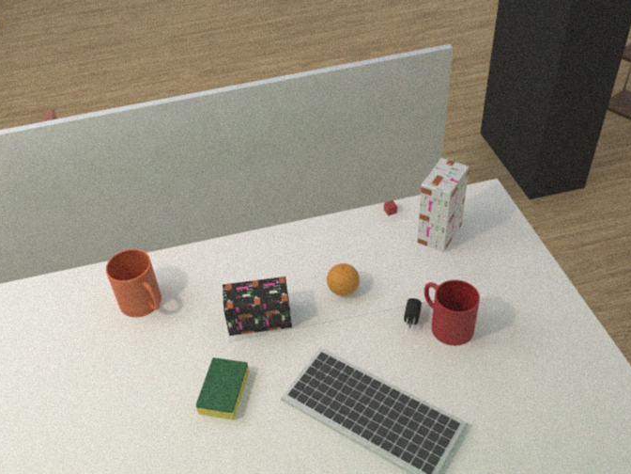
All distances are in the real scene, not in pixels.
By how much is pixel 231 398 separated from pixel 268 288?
0.743 feet

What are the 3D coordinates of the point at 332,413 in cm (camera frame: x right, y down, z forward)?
(3.0, 30.8, 121.7)

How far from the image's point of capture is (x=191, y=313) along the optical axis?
4.649ft

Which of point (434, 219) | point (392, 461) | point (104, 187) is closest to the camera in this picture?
point (392, 461)

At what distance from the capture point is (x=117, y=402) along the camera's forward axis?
1.27 m

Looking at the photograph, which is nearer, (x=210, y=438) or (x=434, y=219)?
(x=210, y=438)

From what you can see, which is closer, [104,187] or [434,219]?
[434,219]

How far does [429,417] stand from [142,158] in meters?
1.00

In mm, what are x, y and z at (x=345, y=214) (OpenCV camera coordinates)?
(68, -51, 1607)

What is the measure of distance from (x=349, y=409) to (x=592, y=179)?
1.92 meters

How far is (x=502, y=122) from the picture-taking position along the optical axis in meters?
2.77

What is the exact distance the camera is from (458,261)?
1.48m

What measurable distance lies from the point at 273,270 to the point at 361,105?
58.8 cm

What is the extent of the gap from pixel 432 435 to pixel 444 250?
1.489 feet

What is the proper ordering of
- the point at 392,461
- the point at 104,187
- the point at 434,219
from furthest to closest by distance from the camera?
the point at 104,187, the point at 434,219, the point at 392,461

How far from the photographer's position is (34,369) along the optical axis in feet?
4.38

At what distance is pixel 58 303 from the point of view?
1455 mm

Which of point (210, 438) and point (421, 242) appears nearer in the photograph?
point (210, 438)

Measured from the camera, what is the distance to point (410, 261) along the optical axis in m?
1.49

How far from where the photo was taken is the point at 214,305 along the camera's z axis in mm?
1430

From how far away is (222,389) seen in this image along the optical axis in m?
1.25

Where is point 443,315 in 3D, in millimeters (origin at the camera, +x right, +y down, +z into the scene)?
(234, 144, 1283)

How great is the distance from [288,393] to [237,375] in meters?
0.10
